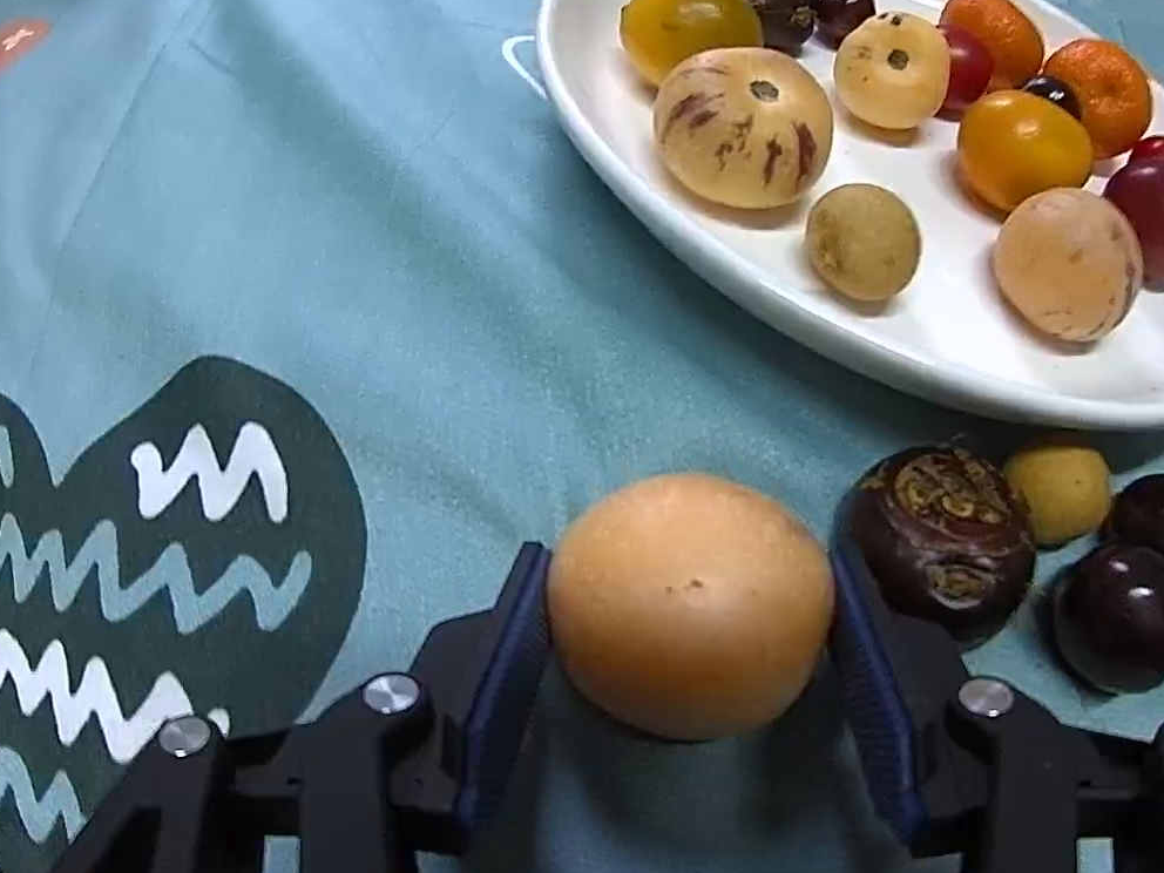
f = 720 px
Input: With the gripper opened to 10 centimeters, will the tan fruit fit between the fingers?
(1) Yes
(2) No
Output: 1
